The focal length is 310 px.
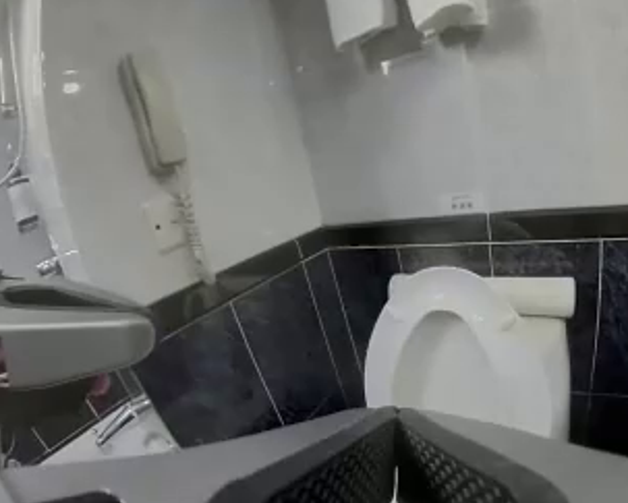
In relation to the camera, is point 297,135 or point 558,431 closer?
point 558,431

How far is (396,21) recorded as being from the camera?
55.0 cm

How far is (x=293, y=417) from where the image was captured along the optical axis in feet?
2.55

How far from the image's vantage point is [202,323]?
0.62 metres

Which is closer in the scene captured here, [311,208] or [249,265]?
[249,265]

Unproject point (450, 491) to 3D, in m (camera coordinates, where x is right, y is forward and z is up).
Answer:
(0.035, 0.071, -0.070)

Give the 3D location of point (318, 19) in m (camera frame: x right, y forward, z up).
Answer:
(-0.017, 0.669, 0.566)

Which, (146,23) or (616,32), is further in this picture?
(146,23)

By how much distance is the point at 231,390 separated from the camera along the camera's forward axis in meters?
0.66

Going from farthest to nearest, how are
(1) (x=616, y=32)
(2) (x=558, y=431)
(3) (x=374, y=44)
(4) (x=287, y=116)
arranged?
1. (4) (x=287, y=116)
2. (3) (x=374, y=44)
3. (2) (x=558, y=431)
4. (1) (x=616, y=32)

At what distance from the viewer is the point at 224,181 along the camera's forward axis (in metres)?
0.66

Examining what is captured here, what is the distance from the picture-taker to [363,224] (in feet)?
2.58

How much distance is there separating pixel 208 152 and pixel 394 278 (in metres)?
0.50

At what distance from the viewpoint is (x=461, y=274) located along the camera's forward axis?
449 mm

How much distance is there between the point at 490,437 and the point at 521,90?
602mm

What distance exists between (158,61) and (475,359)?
749mm

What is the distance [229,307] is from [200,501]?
63.6 centimetres

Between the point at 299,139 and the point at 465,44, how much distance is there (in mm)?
474

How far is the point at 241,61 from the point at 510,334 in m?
0.79

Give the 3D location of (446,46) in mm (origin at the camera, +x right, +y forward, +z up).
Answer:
(241, 505, 409)

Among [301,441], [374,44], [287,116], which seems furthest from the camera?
[287,116]

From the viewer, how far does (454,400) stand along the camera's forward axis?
1.664 ft

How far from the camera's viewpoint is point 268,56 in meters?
0.73
